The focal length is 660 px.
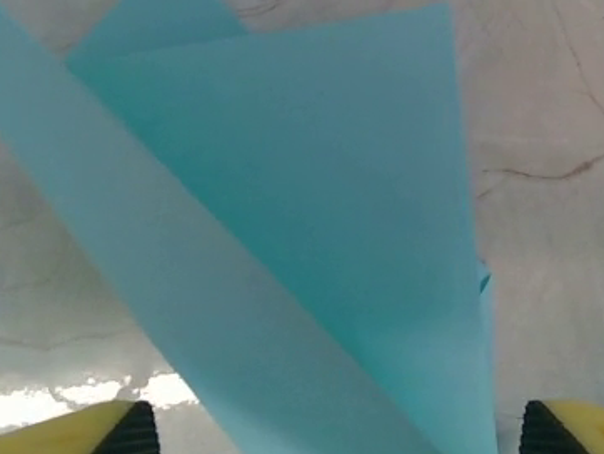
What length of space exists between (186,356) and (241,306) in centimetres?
1.1

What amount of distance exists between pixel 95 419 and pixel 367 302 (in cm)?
5.1

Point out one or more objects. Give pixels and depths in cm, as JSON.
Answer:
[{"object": "plane", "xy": [309, 217], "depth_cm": 11.3}]

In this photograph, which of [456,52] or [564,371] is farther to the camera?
[564,371]

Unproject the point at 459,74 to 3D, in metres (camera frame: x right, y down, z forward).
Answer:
(0.031, -0.030, 0.125)

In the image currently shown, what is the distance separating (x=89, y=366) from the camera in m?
0.12

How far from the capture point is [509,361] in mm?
144

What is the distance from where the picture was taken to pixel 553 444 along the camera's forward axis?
8.2 centimetres

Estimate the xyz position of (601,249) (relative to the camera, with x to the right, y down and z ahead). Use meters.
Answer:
(0.066, 0.005, 0.142)

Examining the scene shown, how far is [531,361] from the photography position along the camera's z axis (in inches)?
5.74

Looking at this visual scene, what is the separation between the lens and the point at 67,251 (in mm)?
118

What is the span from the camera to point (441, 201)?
11.9cm

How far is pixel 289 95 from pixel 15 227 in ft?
0.17

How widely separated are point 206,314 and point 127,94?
1.56 inches

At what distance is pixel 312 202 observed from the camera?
11.3cm

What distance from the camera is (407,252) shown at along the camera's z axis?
0.389ft

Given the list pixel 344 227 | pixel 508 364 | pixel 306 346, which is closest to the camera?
pixel 306 346

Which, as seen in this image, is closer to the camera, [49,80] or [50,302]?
[49,80]
